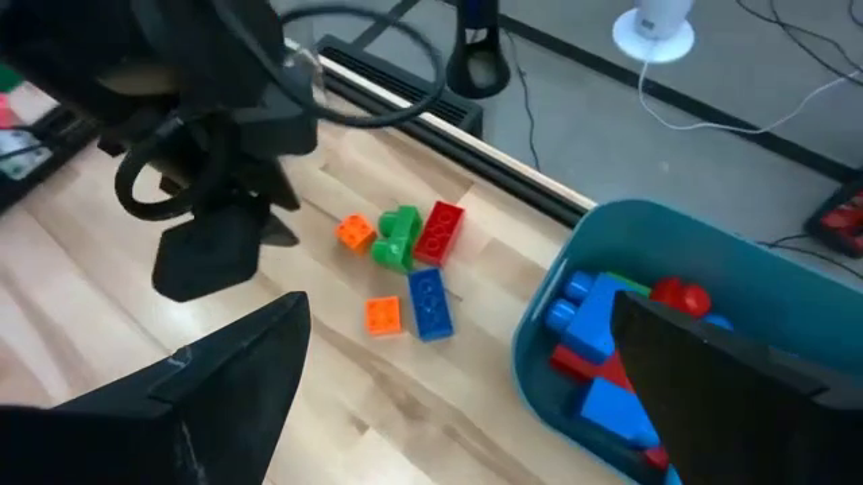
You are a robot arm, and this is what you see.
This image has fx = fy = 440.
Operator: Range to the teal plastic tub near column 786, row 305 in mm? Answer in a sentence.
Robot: The distance between the lens and the teal plastic tub near column 786, row 305 is 325 mm.
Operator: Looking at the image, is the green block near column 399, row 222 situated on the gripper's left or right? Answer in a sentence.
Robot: The side of the gripper that the green block near column 399, row 222 is on is the left.
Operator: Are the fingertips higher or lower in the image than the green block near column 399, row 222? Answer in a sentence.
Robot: The fingertips are lower in the image.
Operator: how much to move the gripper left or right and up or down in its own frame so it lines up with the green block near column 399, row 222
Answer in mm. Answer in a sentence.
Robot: The alignment correction needed for the green block near column 399, row 222 in the end effector's frame is 42 mm to the left and 85 mm down.
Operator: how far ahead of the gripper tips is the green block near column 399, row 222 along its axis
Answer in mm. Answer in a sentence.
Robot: The forward offset of the green block near column 399, row 222 from the gripper's fingertips along the approach axis is 324 mm.
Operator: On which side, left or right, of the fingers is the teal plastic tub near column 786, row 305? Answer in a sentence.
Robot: Measured against the claw, the teal plastic tub near column 786, row 305 lies right.
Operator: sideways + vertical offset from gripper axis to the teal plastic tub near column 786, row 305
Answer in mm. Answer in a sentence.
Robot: To center the teal plastic tub near column 786, row 305 on the tool axis, the gripper moves 257 mm to the right and 105 mm down.
